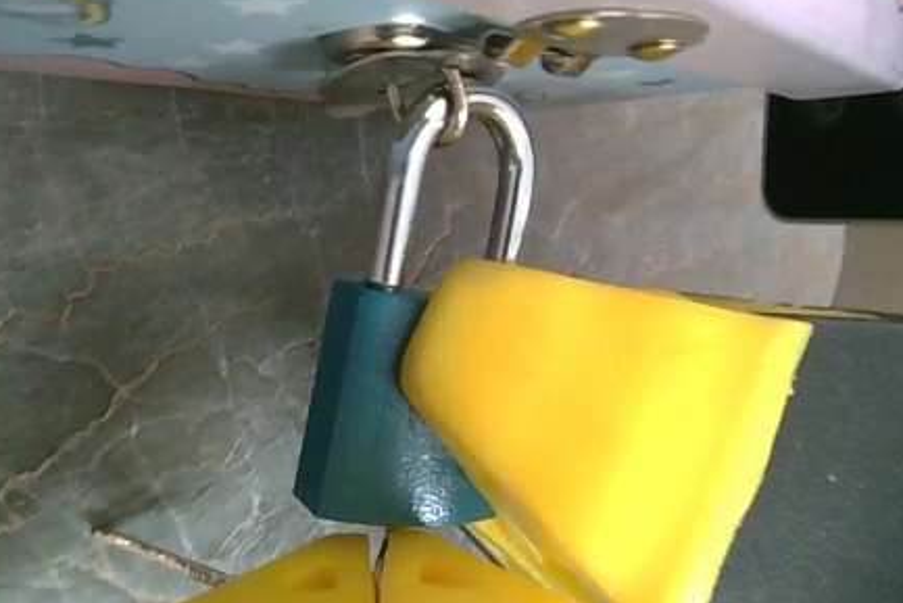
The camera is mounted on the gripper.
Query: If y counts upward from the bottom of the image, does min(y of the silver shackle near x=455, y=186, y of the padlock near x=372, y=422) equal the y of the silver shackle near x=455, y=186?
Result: no
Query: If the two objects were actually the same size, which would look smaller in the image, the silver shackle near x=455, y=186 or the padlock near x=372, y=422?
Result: the silver shackle
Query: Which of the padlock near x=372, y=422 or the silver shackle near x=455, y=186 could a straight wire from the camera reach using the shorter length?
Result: the padlock
